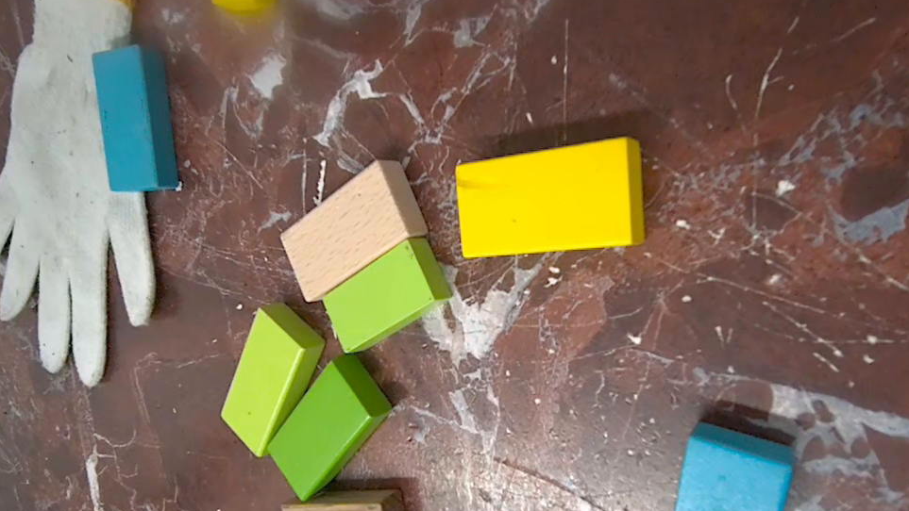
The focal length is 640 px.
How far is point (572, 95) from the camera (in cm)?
21.1
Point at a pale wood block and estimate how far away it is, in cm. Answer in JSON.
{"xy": [368, 215], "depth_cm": 24.1}
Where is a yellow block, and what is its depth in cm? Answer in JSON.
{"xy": [550, 199], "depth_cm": 20.4}
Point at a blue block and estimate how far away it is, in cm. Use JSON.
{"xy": [739, 470], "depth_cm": 18.8}
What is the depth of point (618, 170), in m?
0.192
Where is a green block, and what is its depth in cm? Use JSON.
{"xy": [343, 407], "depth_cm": 26.2}
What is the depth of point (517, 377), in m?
0.238
